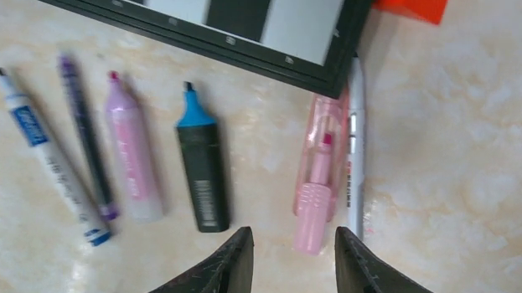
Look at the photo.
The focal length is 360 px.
Please work out how wide the dark highlighter located at 196,128 is.
[a] 0.025 meters
[b] 0.013 meters
Answer: [a] 0.025 meters
What is the longest measurement of the dark highlighter located at 196,128?
[a] 0.029 meters
[b] 0.099 meters
[c] 0.053 meters
Answer: [b] 0.099 meters
Guess how far the white pen located at 357,83 is from the lens.
[a] 0.212 meters
[b] 0.098 meters
Answer: [a] 0.212 meters
Please report the distance between the lens and the dark highlighter located at 196,128.
[a] 0.605 meters
[b] 0.226 meters
[c] 0.370 meters
Answer: [b] 0.226 meters
